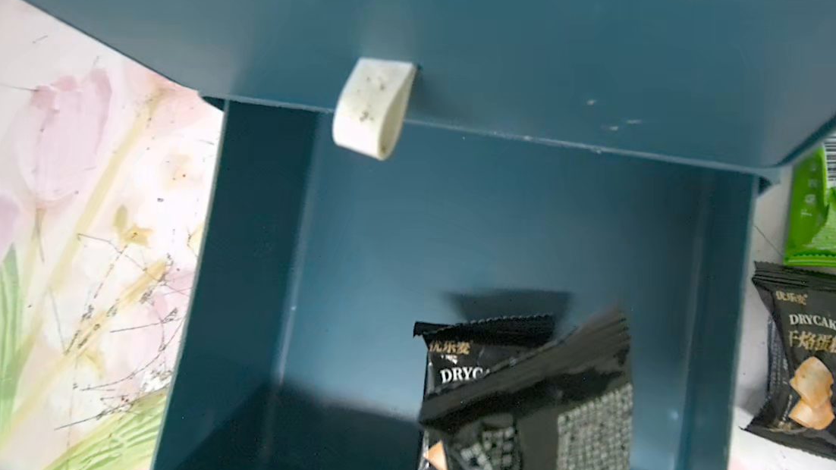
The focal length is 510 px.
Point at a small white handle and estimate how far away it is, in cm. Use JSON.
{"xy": [372, 101], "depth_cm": 11.4}
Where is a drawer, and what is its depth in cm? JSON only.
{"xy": [353, 245], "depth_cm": 23.2}
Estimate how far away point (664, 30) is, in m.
0.08
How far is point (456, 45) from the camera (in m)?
0.10
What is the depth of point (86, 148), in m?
0.38
